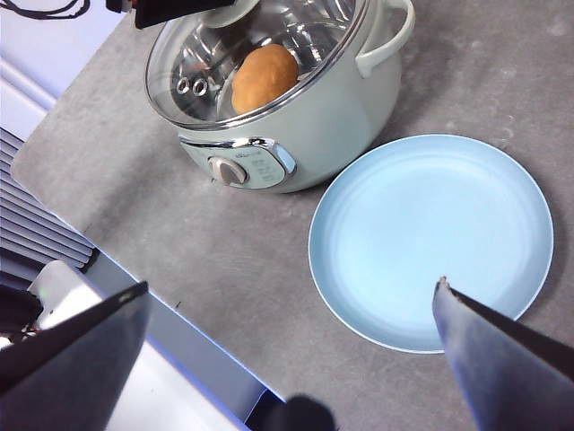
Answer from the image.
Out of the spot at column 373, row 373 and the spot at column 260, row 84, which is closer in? spot at column 373, row 373
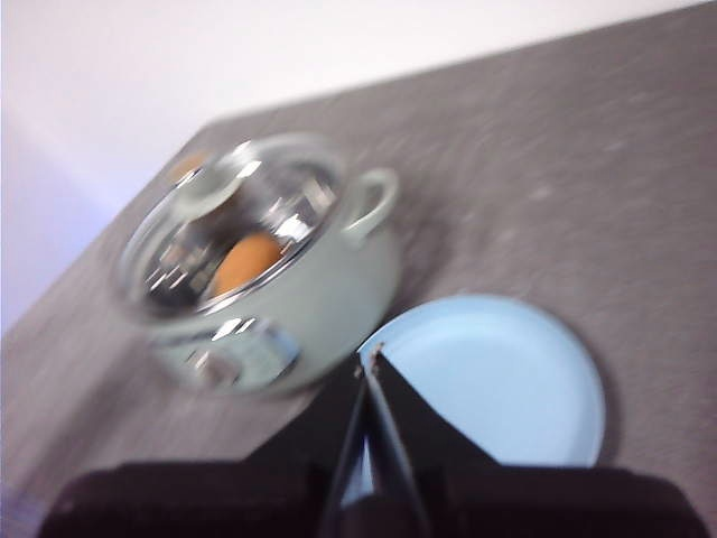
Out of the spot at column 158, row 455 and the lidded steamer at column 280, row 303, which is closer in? lidded steamer at column 280, row 303
